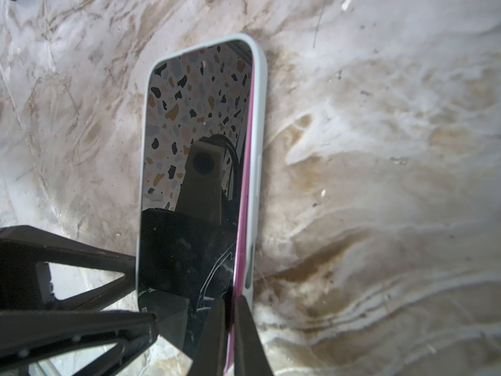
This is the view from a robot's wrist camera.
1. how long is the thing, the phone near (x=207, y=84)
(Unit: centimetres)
15.6 cm end to end.
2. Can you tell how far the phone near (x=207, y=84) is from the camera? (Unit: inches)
4.2 in.
